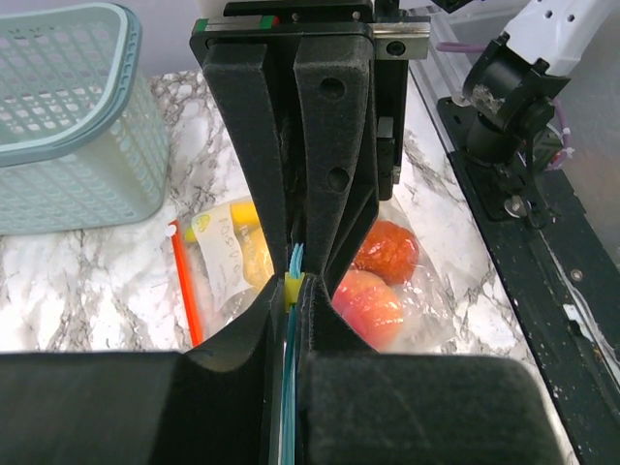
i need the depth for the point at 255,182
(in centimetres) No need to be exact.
14 centimetres
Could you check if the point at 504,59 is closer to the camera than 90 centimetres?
Yep
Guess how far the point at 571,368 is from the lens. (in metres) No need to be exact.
0.37 metres
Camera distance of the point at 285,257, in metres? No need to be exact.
0.15 metres
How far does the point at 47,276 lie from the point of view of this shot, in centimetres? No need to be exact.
44 centimetres
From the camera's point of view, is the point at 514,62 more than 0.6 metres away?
Nope
